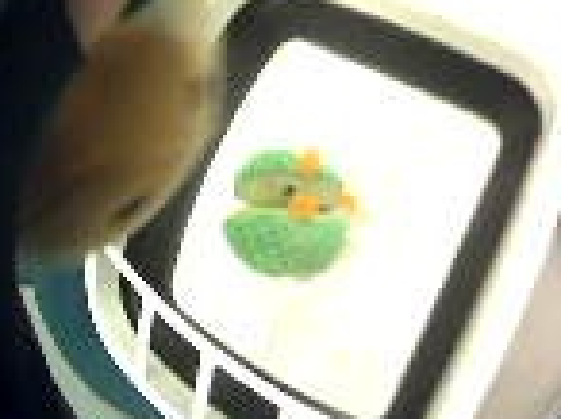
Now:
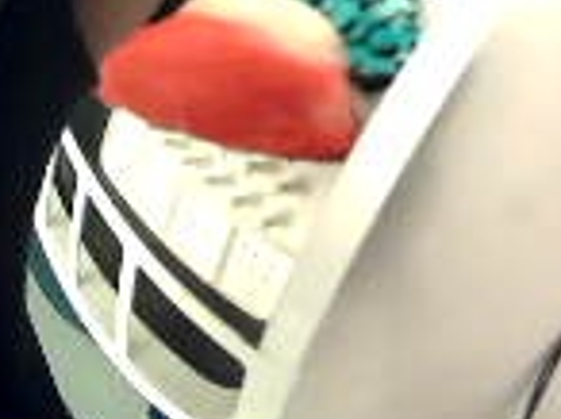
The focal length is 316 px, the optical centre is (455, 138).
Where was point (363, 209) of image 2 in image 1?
[482, 348]
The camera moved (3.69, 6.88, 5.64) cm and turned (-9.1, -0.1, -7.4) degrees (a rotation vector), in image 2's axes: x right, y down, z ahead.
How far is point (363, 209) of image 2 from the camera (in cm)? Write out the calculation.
Match in image 1: (482, 348)
Lens distortion: too large to triangulate
Estimated depth: about 11.6 cm
